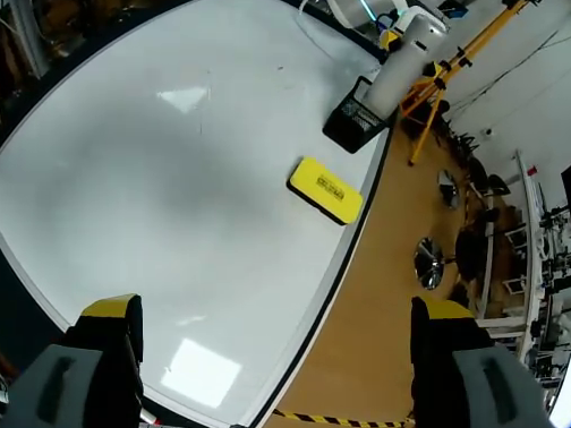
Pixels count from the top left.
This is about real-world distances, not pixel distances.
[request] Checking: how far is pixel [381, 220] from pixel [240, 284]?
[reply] Just about 131.5 cm.
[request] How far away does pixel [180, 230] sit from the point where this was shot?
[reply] It's 27.1 cm away.
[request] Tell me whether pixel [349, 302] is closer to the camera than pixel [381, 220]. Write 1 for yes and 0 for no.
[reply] 1
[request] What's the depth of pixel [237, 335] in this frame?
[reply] Roughly 25.9 cm.
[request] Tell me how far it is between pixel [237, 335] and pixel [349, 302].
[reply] About 106.8 cm, straight-line.
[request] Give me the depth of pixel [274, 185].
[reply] Pixel [274, 185] sits about 33.1 cm away.
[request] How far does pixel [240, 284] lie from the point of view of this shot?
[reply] I'd say 27.9 cm.
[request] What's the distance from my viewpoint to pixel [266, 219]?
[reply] It's 31.3 cm away.
